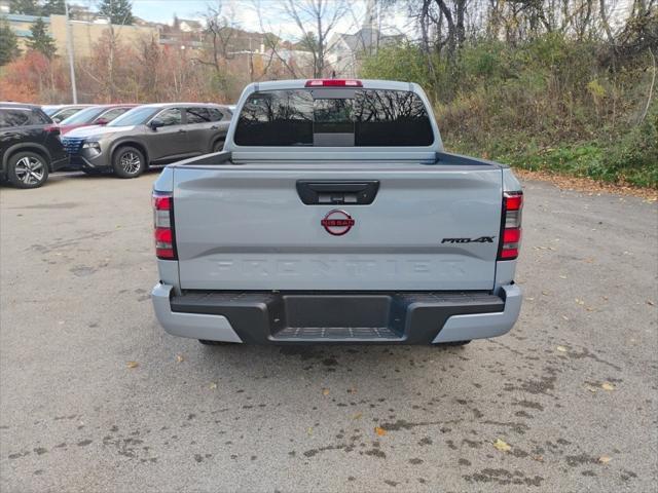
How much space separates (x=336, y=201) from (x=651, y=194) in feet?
32.1

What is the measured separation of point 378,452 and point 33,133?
11182mm

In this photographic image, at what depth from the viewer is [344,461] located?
267 cm

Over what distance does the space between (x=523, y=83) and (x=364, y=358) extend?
13.6 metres

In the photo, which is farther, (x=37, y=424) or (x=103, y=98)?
(x=103, y=98)

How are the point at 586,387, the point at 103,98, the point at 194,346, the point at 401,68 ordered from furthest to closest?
the point at 103,98, the point at 401,68, the point at 194,346, the point at 586,387

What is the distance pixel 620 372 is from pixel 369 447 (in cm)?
203

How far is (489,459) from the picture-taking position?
268 centimetres

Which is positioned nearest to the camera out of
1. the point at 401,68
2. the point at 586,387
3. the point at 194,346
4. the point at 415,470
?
the point at 415,470

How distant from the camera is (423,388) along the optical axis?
134 inches

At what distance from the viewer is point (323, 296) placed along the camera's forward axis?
2830 millimetres

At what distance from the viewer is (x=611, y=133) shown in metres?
12.1

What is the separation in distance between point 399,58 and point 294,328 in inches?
734

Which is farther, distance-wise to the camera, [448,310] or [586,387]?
[586,387]

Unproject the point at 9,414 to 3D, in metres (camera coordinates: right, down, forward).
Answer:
(-1.98, 1.04, 3.10)

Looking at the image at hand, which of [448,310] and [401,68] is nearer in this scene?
[448,310]

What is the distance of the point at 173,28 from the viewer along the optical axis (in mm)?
64062

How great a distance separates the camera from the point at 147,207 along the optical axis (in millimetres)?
9172

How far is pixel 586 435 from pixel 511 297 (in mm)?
928

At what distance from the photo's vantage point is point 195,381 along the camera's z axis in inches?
137

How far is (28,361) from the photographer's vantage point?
3.78 meters

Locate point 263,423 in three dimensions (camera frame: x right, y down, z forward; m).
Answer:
(-0.39, 1.07, 3.01)

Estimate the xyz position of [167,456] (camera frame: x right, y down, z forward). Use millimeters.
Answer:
(-880, 1142, 2715)
